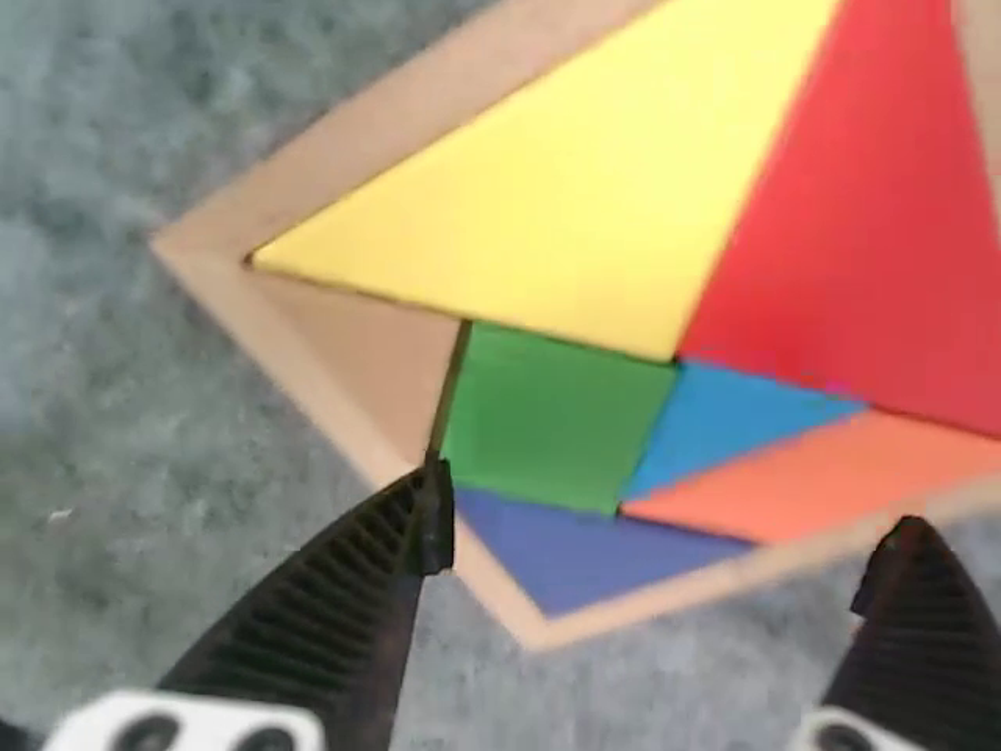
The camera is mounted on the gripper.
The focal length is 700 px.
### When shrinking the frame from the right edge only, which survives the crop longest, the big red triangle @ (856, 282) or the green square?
The green square

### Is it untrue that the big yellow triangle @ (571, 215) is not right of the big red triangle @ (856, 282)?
No

